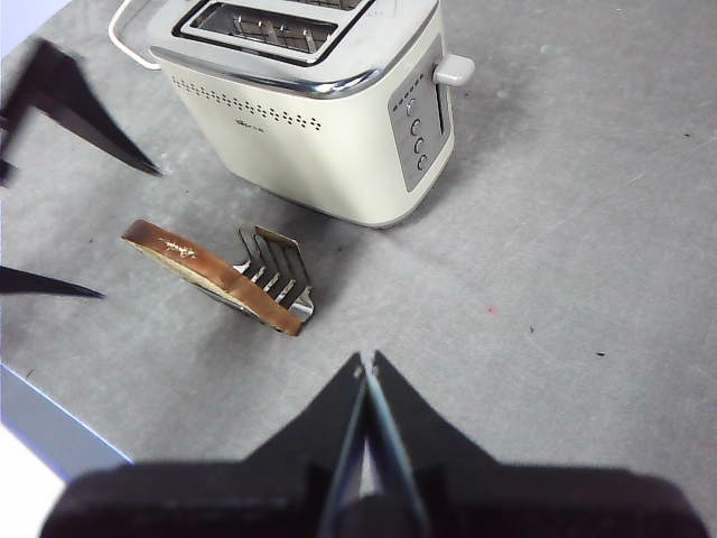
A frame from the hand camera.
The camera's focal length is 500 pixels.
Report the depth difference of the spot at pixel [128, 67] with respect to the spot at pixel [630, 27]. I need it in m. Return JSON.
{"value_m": 0.176}
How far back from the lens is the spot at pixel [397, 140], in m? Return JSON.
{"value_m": 0.403}
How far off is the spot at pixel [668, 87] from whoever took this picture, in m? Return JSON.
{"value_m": 0.512}
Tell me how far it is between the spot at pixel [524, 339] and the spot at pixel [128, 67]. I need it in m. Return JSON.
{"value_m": 0.681}
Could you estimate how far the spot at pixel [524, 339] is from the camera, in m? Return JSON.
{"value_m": 0.410}
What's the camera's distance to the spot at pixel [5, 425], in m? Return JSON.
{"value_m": 0.475}
